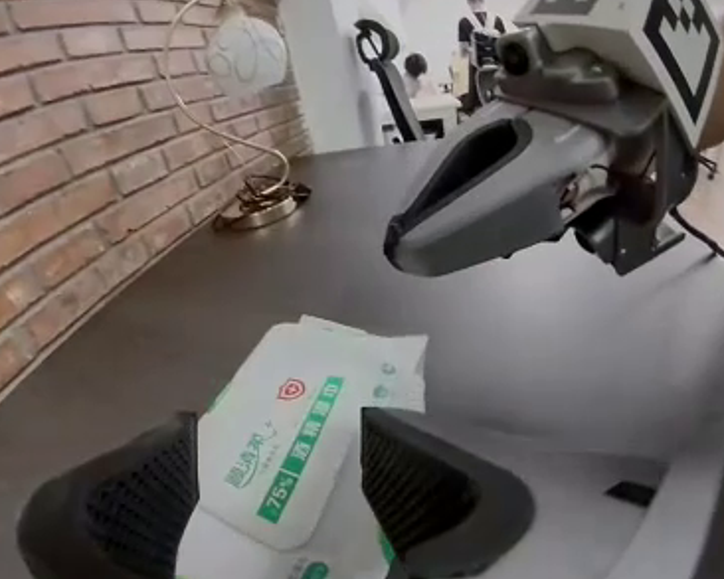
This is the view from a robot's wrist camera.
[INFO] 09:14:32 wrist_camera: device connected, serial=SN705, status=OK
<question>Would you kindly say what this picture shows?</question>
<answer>A gripper's two dark fingers are positioned around a white and green pack of wipes on a dark tabletop, with another robotic gripper nearby.</answer>
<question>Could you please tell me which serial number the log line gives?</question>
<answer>The serial number in the log line is SN705.</answer>
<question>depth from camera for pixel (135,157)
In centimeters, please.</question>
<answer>37.0 cm</answer>
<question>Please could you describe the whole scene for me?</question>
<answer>A dark table stands beside a brick wall, with a white and green pack lying between two black gripper fingers in the foreground. Another grey gripper with a black-and-white marker on it reaches in from the right, and a lamp with a round white shade stands near the wall. In the background there are people and office chairs in a bright room.</answer>
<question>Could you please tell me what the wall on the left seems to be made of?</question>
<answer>Reddish-brown brick</answer>
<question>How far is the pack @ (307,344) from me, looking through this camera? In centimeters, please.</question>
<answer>19.8 cm</answer>
